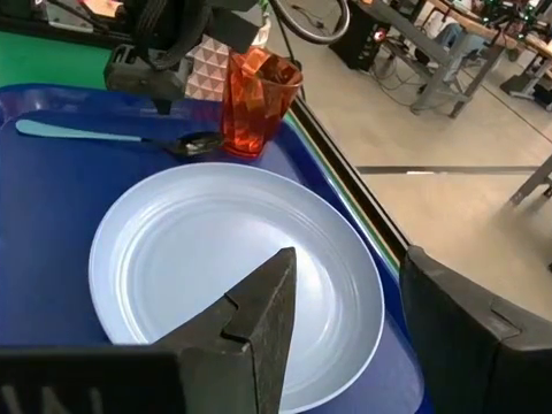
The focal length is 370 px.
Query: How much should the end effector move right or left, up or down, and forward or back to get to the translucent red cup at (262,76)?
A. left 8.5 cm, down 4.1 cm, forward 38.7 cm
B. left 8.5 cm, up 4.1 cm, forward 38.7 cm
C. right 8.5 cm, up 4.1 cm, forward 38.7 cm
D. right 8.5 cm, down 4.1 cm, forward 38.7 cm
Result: B. left 8.5 cm, up 4.1 cm, forward 38.7 cm
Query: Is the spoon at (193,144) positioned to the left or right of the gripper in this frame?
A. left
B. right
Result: A. left
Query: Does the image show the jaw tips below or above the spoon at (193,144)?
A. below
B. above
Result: A. below
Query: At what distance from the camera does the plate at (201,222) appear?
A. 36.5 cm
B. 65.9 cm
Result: A. 36.5 cm
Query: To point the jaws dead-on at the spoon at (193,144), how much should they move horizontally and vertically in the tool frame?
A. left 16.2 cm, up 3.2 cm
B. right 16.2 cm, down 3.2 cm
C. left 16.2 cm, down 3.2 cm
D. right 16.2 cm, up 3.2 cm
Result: C. left 16.2 cm, down 3.2 cm
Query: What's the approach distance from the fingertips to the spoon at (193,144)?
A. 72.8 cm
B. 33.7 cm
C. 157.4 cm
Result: B. 33.7 cm
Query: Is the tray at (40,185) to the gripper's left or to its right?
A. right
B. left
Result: B. left
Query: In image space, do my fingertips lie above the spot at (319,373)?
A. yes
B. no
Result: A. yes
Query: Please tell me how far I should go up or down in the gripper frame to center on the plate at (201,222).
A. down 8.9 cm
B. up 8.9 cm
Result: A. down 8.9 cm
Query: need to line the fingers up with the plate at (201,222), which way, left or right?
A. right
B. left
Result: B. left
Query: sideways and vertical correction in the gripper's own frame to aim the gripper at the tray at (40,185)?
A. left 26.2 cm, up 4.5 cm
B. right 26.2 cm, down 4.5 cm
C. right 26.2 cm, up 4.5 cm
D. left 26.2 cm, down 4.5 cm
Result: D. left 26.2 cm, down 4.5 cm
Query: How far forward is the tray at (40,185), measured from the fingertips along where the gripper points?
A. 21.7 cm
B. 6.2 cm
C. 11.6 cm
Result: A. 21.7 cm
